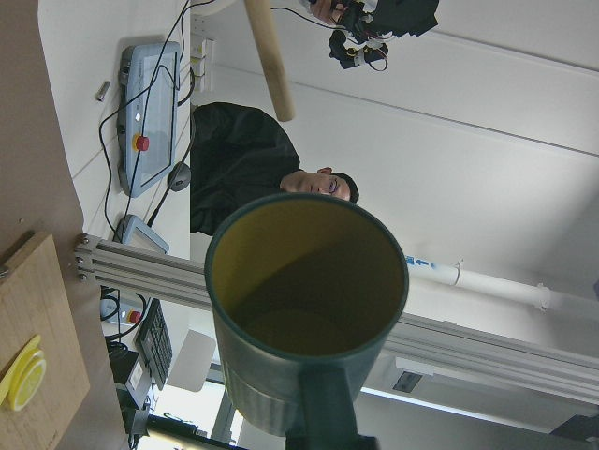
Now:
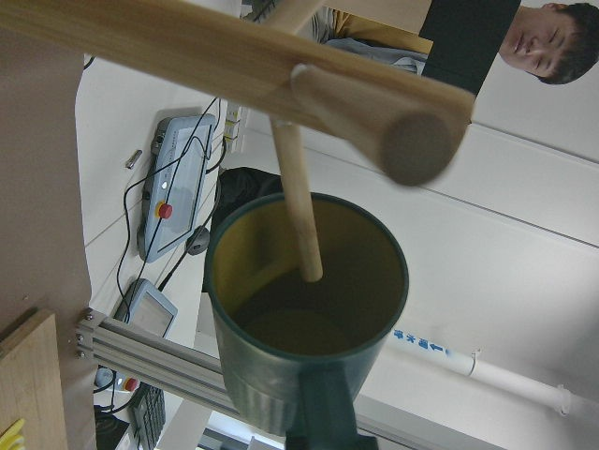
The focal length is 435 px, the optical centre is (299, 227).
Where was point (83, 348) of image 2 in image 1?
[84, 270]
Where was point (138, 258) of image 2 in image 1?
[122, 194]
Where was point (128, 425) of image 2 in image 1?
[138, 354]
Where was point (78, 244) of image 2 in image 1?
[62, 168]
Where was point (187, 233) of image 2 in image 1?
[167, 168]
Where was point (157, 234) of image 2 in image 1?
[138, 168]
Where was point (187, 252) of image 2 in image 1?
[170, 188]
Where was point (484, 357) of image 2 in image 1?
[467, 266]
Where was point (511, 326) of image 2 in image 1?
[492, 235]
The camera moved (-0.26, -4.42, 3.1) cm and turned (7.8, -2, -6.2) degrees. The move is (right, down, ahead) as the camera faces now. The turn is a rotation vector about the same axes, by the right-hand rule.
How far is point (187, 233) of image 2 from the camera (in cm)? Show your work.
In image 1: (167, 168)
Lens distortion: small
With the camera's turn undone = (167, 168) rotated by (-7.8, 2, 6.2) degrees = (189, 215)
Disparity in y = 215 − 233 = -18 px
Pixels from centre = 215 − 227 = -12 px
Depth = (focal length × move down − pixels from centre × move ahead) ÷ disparity = (435 × (-4.42) − (-12) × 3.1) ÷ (-18) = (-1922.7 − (-37.2)) ÷ (-18) = -1885.5 ÷ (-18) = 104.8 cm
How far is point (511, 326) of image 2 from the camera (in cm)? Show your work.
In image 1: (492, 235)
Lens distortion: small
With the camera's turn undone = (492, 235) rotated by (-7.8, 2, 6.2) degrees = (508, 318)
Disparity in y = 318 − 326 = -8 px, too small to triangulate
Depth by eye ≈ 267.0 cm
